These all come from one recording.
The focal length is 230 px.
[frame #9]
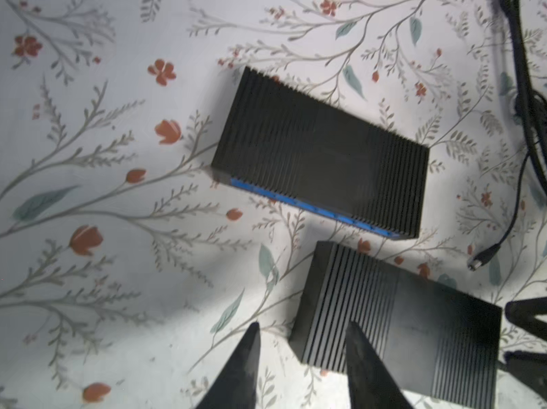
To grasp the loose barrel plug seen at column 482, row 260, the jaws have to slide right.
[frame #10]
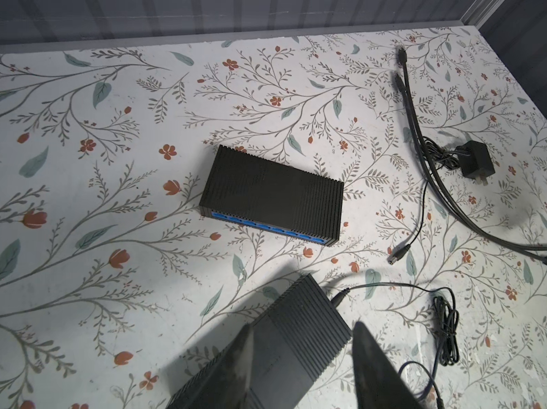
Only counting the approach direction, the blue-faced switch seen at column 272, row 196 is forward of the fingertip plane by 6 inches.
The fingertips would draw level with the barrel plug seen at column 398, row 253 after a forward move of 6 inches.
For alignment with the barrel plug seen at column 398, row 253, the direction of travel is right.
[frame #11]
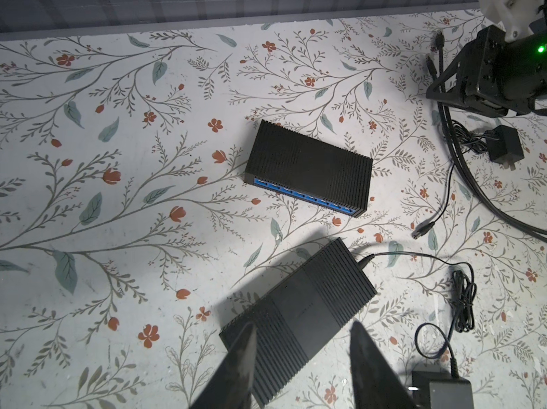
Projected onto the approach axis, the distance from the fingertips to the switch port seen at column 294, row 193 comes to 7 inches.
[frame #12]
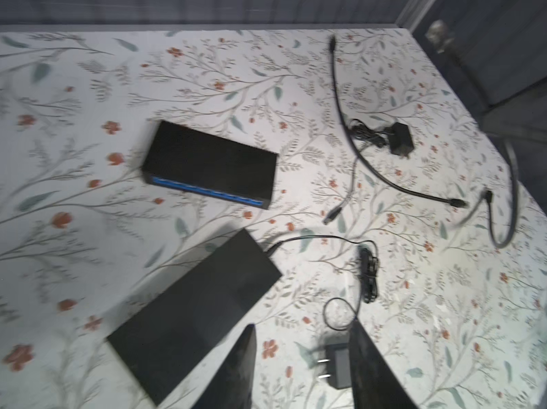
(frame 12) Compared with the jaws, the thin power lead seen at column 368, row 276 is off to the right.
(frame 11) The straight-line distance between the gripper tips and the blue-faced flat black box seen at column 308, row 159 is 8 inches.
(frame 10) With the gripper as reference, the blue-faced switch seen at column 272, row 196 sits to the left.
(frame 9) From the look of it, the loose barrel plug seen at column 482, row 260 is 8 inches from the camera.
